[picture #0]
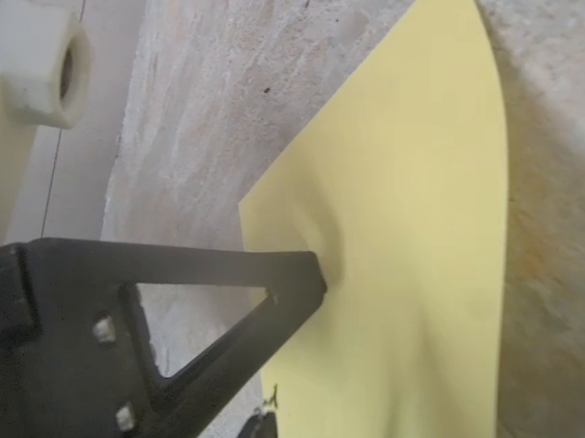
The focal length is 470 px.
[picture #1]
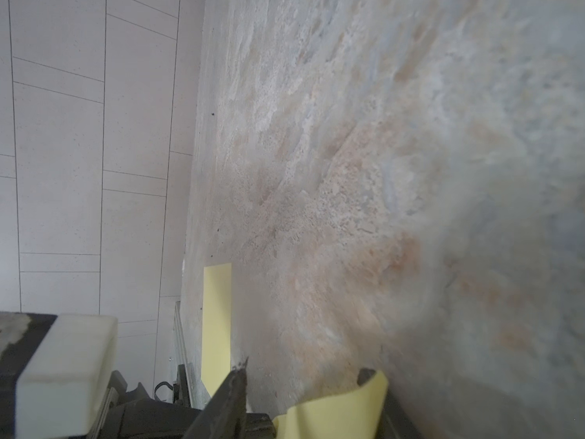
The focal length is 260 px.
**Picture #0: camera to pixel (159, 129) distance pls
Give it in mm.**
376 millimeters

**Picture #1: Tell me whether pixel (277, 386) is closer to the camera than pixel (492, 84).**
No

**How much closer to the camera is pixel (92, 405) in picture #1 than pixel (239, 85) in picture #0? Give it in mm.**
161 millimeters

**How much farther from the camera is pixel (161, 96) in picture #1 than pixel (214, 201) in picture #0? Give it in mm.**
351 millimeters

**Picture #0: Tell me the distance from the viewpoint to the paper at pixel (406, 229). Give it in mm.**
137 millimeters

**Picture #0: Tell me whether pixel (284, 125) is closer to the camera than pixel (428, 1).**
No

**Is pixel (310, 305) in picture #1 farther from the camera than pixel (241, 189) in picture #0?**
No

